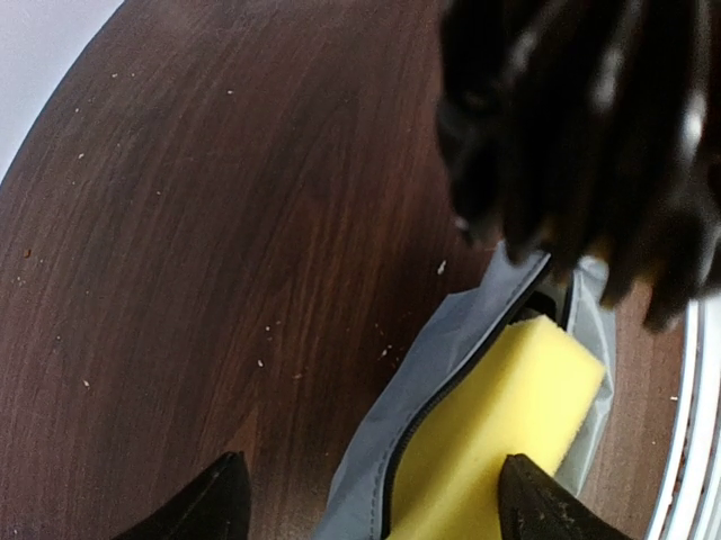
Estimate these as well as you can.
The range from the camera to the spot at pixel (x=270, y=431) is 209 mm.
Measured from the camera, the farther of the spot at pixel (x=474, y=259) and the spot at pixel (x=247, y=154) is the spot at pixel (x=247, y=154).
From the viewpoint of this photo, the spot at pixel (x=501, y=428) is 91 mm away.
